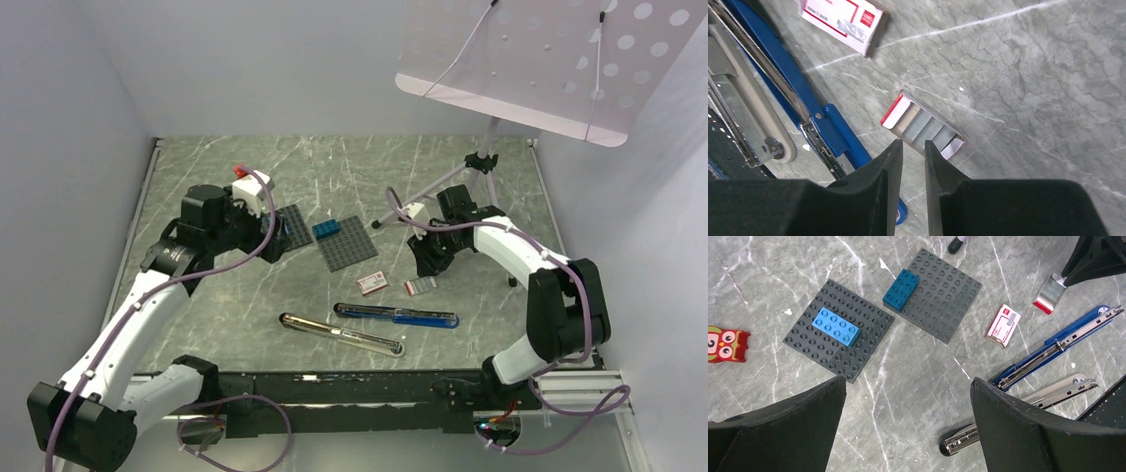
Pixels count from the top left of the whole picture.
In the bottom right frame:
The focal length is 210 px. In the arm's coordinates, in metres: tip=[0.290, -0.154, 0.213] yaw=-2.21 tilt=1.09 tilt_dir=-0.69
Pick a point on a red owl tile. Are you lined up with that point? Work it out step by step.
Red owl tile: at (727, 345)
Going straight down, the gripper lands at: (901, 390)
Gap right in the picture ≈ -0.261 m
Gap up in the picture ≈ 0.061 m
Picture right, in the arm's axes = (cos(yaw), sin(yaw)) = (cos(-2.21), sin(-2.21)) = (-0.597, -0.803)
Picture up, in the arm's axes = (-sin(yaw), cos(yaw)) = (0.803, -0.597)
Move = gap right * picture right + gap up * picture up = -0.261 * (-0.597, -0.803) + 0.061 * (0.803, -0.597) = (0.205, 0.173) m
Target = tip + move = (0.290, -0.154) + (0.205, 0.173) = (0.495, 0.019) m
Distance to move = sqrt(0.205^2 + 0.173^2) = 0.268 m
Lined up (within 0.02 m)? 0.268 >= 0.02, so no
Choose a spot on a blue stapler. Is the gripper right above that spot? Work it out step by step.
Blue stapler: at (1053, 351)
Going straight down, the gripper lands at: (901, 390)
Gap right in the picture ≈ 0.253 m
Gap up in the picture ≈ 0.066 m
Picture right, in the arm's axes = (cos(yaw), sin(yaw)) = (cos(-2.21), sin(-2.21)) = (-0.597, -0.803)
Picture up, in the arm's axes = (-sin(yaw), cos(yaw)) = (0.803, -0.597)
Move = gap right * picture right + gap up * picture up = 0.253 * (-0.597, -0.803) + 0.066 * (0.803, -0.597) = (-0.098, -0.243) m
Target = tip + move = (0.290, -0.154) + (-0.098, -0.243) = (0.192, -0.397) m
Distance to move = sqrt((-0.098)^2 + (-0.243)^2) = 0.262 m
Lined up (within 0.02 m)? 0.262 >= 0.02, so no
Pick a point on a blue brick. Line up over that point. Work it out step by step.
Blue brick: at (835, 325)
Going straight down, the gripper lands at: (901, 390)
Gap right in the picture ≈ -0.101 m
Gap up in the picture ≈ 0.092 m
Picture right, in the arm's axes = (cos(yaw), sin(yaw)) = (cos(-2.21), sin(-2.21)) = (-0.597, -0.803)
Picture up, in the arm's axes = (-sin(yaw), cos(yaw)) = (0.803, -0.597)
Move = gap right * picture right + gap up * picture up = -0.101 * (-0.597, -0.803) + 0.092 * (0.803, -0.597) = (0.134, 0.026) m
Target = tip + move = (0.290, -0.154) + (0.134, 0.026) = (0.424, -0.128) m
Distance to move = sqrt(0.134^2 + 0.026^2) = 0.136 m
Lined up before moving (within 0.02 m)? 0.136 >= 0.02, so no
